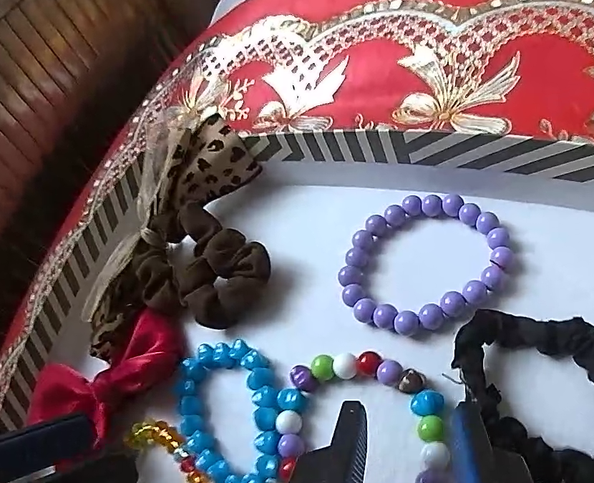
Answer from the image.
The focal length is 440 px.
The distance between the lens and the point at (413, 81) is 9.4 inches.
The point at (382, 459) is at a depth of 5.3 inches.
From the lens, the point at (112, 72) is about 20.4 inches away.
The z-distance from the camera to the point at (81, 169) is 19.9 inches.
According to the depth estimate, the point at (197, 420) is 6.8 inches from the camera.
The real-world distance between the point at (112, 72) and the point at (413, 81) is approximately 17.3 inches.
